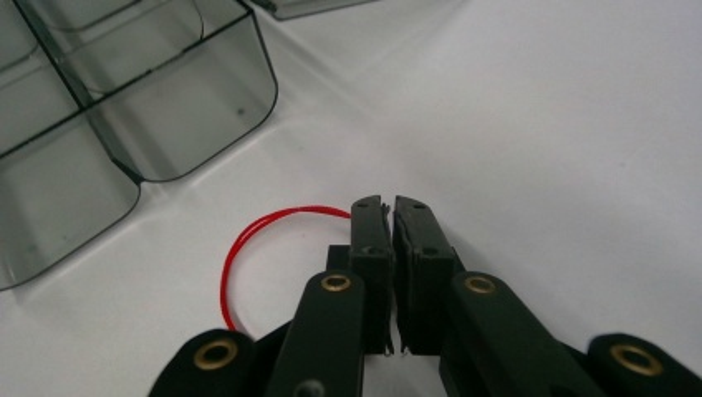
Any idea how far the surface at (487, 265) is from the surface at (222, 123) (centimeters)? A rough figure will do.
Just about 11 cm.
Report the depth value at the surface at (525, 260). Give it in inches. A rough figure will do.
The depth is 4 in.
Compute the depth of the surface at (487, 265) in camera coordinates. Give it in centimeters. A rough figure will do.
The surface at (487, 265) sits about 11 cm away.
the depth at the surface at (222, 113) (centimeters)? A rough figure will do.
Around 15 cm.
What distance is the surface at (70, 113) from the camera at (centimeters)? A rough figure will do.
Roughly 16 cm from the viewpoint.
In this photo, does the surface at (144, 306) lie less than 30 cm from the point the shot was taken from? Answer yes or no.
Yes
